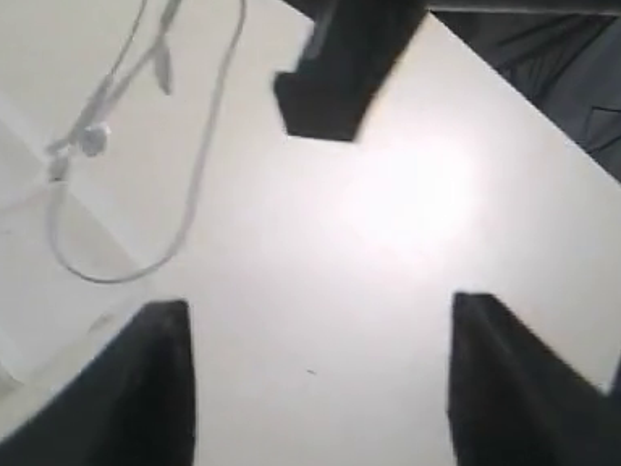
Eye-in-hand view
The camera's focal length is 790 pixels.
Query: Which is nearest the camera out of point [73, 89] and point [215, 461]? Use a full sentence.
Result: Comparing point [73, 89] and point [215, 461], the smaller distance from the camera belongs to point [215, 461].
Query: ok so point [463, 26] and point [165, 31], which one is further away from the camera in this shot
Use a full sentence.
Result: As for point [463, 26] and point [165, 31], the farther away is point [463, 26].
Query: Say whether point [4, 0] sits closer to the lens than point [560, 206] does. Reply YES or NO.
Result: YES.
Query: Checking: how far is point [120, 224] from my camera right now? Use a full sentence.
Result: The estimated depth of point [120, 224] from the camera is 0.504 metres.
